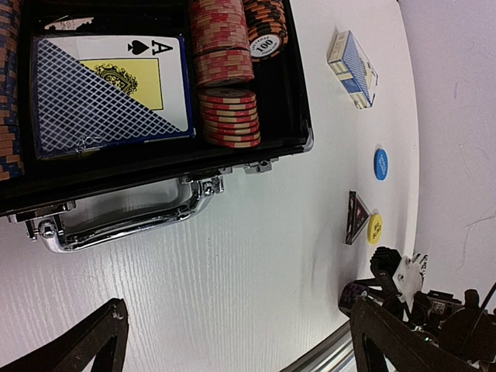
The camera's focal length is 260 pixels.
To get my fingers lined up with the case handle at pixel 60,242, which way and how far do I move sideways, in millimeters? About 97 millimeters left, I think.
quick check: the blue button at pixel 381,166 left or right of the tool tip Right for the blue button at pixel 381,166.
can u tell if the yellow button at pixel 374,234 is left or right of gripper Right, no doubt.
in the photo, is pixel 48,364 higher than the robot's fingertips No.
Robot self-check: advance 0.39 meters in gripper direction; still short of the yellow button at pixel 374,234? No.
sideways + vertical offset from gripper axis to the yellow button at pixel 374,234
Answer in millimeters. The gripper should go 212 millimeters right and 149 millimeters down.
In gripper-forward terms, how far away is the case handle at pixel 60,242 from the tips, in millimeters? Around 30 millimeters to go.
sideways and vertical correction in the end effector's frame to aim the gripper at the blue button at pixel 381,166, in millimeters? To line the gripper up with the blue button at pixel 381,166 in its own frame, it should move 226 millimeters right and 54 millimeters down.
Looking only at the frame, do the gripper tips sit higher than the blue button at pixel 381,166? No.
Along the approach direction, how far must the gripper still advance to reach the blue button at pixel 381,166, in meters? Approx. 0.296 meters.
